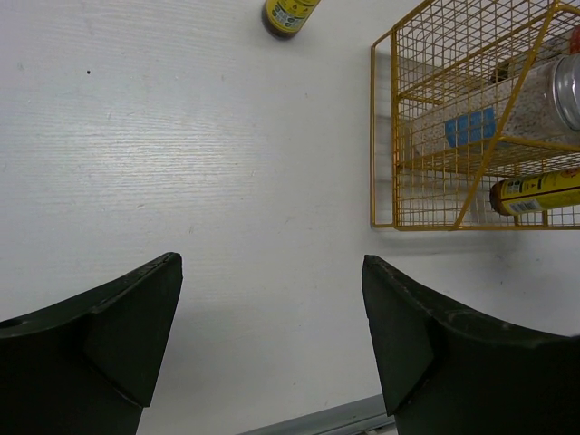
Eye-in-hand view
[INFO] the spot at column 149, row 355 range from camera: 11.5 cm
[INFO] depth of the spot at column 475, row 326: 7.4 cm
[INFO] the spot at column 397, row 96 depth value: 37.6 cm
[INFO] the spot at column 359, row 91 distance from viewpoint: 40.8 cm
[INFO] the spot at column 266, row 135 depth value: 36.4 cm
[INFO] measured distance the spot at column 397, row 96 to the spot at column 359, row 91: 5.0 cm
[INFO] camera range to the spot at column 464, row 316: 8.2 cm
